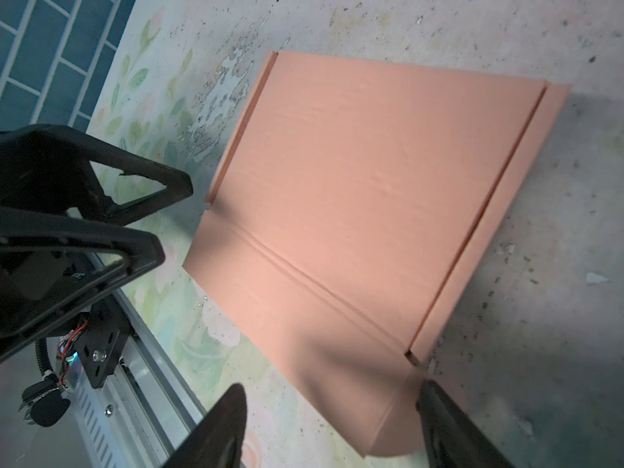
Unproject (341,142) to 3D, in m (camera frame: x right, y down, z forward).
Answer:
(0.015, -0.040, 0.127)

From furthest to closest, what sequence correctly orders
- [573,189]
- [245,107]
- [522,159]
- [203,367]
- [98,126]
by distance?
1. [98,126]
2. [203,367]
3. [245,107]
4. [573,189]
5. [522,159]

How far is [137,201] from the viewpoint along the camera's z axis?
0.623 feet

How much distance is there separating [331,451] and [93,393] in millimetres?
285

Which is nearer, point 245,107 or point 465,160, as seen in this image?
point 465,160

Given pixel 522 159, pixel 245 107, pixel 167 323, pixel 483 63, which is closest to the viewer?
pixel 522 159

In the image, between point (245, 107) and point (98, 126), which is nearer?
point (245, 107)

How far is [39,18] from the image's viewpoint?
0.446 m

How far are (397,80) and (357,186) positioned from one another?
1.88 inches

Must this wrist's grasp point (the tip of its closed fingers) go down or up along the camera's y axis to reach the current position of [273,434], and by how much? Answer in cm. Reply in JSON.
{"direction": "down", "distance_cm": 6.3}

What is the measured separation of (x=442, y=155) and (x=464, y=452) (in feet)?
0.291

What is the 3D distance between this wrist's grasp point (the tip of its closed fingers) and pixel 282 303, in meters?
0.045

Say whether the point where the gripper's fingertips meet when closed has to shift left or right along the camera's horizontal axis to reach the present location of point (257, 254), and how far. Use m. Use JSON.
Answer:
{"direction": "left", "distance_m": 0.033}

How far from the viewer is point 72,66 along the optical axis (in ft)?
1.593

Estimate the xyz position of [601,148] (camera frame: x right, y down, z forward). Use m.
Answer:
(0.122, -0.034, 0.105)

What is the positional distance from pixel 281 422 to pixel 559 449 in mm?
137

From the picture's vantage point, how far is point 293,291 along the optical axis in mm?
124

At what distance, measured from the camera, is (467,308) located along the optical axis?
0.392 feet

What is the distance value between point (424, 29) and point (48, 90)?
59.9 cm

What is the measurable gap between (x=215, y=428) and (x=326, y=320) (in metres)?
0.054

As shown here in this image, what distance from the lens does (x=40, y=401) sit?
0.287 metres

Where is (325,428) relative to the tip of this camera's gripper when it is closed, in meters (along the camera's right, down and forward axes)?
(0.003, 0.048, 0.053)

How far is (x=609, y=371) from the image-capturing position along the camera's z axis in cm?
9.0

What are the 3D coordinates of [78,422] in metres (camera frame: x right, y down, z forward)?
(-0.249, 0.189, 0.292)

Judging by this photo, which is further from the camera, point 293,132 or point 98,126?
point 98,126

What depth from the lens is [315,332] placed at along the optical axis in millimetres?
114

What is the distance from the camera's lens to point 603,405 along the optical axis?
0.089 metres
